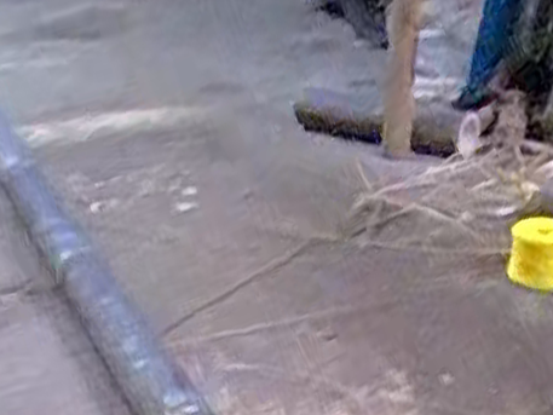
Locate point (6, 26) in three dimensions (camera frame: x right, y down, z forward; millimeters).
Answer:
(-715, -481, 2655)

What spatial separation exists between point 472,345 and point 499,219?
0.390 m

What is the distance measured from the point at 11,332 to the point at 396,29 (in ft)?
3.047

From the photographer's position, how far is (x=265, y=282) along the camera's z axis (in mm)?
1274

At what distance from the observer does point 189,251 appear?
4.910 feet

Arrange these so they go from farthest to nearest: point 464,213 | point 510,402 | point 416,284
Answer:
point 464,213
point 416,284
point 510,402

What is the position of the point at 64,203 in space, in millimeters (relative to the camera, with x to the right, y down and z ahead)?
(-312, -5, 1452)

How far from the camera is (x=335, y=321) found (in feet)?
3.926

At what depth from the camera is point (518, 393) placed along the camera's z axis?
100.5 cm

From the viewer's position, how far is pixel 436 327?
46.62 inches

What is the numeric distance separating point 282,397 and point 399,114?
823mm

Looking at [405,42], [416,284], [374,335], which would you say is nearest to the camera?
[374,335]

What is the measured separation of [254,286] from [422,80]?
2.362 ft

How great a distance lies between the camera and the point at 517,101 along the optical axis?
1829 millimetres

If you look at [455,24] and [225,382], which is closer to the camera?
[225,382]

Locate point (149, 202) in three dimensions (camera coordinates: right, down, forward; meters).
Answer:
(-0.202, -0.007, 1.558)

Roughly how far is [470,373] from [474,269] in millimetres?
290

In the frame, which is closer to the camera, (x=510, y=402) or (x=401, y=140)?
(x=510, y=402)

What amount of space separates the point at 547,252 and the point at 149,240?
578mm

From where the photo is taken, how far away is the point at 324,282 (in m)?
1.276

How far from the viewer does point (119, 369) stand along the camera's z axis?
0.996m

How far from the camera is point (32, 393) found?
3.353 ft

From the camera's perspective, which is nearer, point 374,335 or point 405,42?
point 374,335
